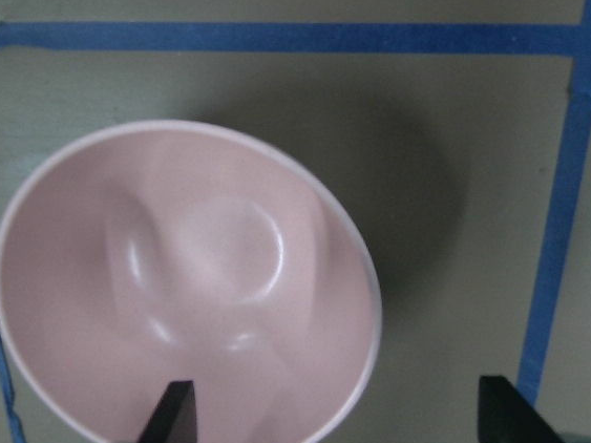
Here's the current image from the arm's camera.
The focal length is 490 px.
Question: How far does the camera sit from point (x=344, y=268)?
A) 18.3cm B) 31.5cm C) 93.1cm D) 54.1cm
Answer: A)

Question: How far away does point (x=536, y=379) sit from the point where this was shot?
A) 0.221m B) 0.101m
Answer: A)

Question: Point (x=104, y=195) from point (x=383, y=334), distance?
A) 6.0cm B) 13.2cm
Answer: B)

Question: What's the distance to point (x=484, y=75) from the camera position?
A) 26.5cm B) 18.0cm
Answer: B)

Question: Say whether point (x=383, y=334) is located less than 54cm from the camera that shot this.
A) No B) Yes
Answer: B)

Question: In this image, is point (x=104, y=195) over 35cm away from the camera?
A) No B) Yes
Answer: A)

